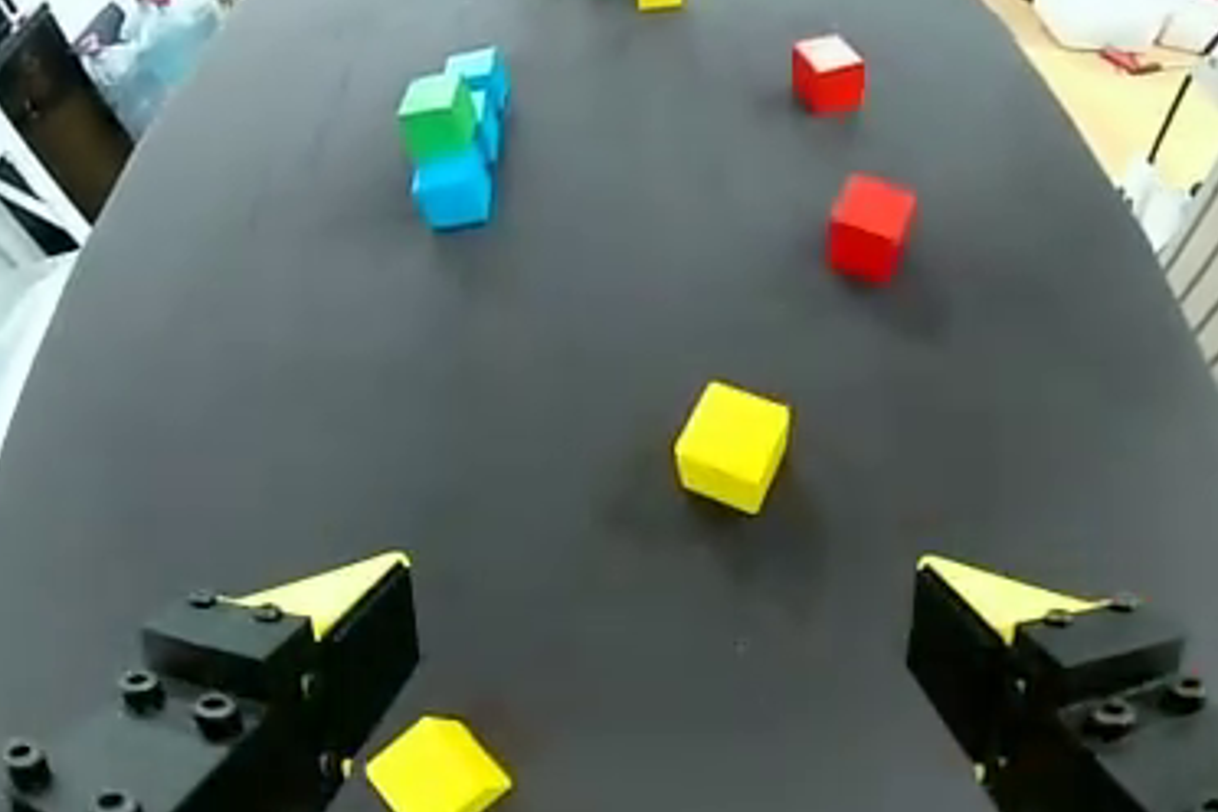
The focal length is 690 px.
Operator: From the camera's view, which side of the yellow cube located at 735,440 faces away from the green cube located at 437,119, left or right, so a sideways reach there won't hit the green cube located at 437,119?
a. right b. left
Robot: a
Operator: Which piece, right or left, would the red cube located at 872,217 land in if the picture were sliced top to bottom at a point between the green cube located at 437,119 and the red cube located at 872,217?
a. right b. left
Robot: a
Operator: Which side border of the image, left or right, has more space between it and the red cube located at 872,217?
a. right b. left
Robot: b
